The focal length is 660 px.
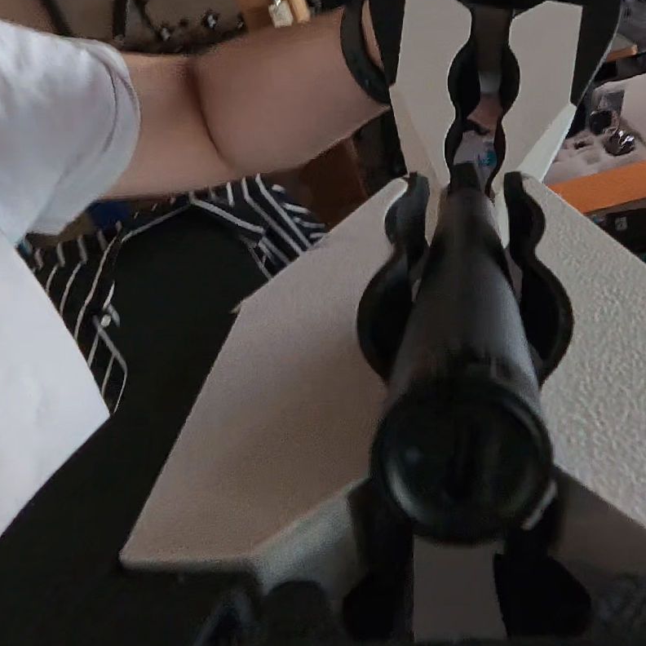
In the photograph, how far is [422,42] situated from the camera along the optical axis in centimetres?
21.7

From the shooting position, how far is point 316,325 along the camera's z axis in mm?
96

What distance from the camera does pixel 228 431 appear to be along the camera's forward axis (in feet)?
0.273

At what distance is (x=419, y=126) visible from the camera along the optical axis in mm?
208

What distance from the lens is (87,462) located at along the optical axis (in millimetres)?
84

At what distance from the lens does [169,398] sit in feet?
0.293

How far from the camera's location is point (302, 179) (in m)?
4.288

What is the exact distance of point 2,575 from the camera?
7.5 cm
